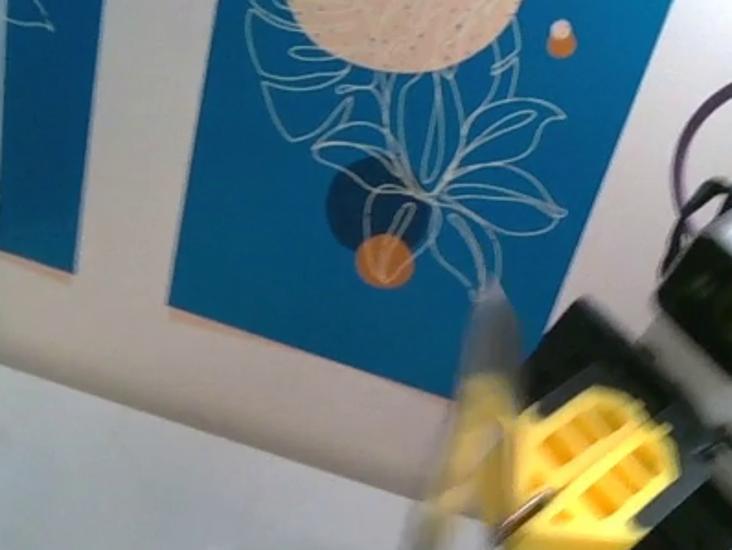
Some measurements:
Pixel (554,523) closer than pixel (622,319)? Return a boolean.

true

Pixel (6,479) closer than pixel (269,453)? Return a boolean.

true

Pixel (111,170) closer than pixel (594,530)? Return a boolean.

false

What's the camera's distance to pixel (67,26)?

Depth: 79.5 cm.

Distance, pixel (554,523) to pixel (269,453)?

Around 69.5 cm, point to point.

Distance of pixel (594,530) relative to pixel (111,170)?

Somewhere around 74.4 cm.

